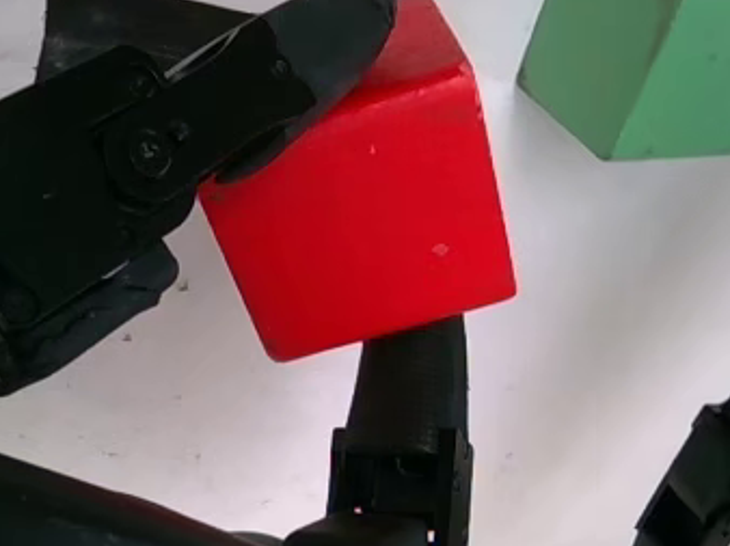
I need to know which is nearer the camera, the surface at 653,355 or the surface at 616,169. Answer in a sentence.

Out of the surface at 653,355 and the surface at 616,169, closest to the camera is the surface at 616,169.

Find the depth of the surface at 603,137. Answer in a sentence.

From the lens, the surface at 603,137 is about 24.0 cm away.

Please determine how far apart the surface at 653,355 and the surface at 616,169 are. Answer in a sentence.

From the surface at 653,355 to the surface at 616,169 it is 12.4 cm.

What is the true 3D distance from the surface at 325,478 to the surface at 569,486? Reply in plain English.

Straight-line distance, the surface at 325,478 to the surface at 569,486: 15.9 cm.

Please estimate how far the surface at 610,406 lies from the surface at 588,506. Answer in a sentence.

The actual distance between the surface at 610,406 and the surface at 588,506 is close to 8.9 cm.

Looking at this photo, what's the depth of the surface at 325,478? Answer in a sentence.

The range from the camera to the surface at 325,478 is 35.4 cm.

What's the camera depth reading for the surface at 610,406? Answer in a sentence.

The picture puts the surface at 610,406 at a depth of 41.3 cm.

